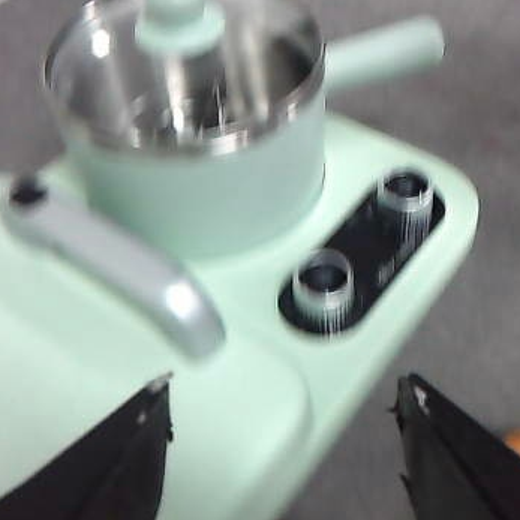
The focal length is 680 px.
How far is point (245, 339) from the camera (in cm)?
32.6
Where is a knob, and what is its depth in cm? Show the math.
Pixel: (322, 283)
Opposite edges: (322, 249), (322, 331)
Span in pixels = 331 - 249 = 82 px
Physical span ≈ 4.5 cm
Depth = focal length · physical span / span in pixels = 680 · 4.5 / 82 = 37.3 cm
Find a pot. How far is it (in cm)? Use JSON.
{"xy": [186, 66], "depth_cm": 37.7}
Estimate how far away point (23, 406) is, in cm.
31.0
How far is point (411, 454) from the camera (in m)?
0.11
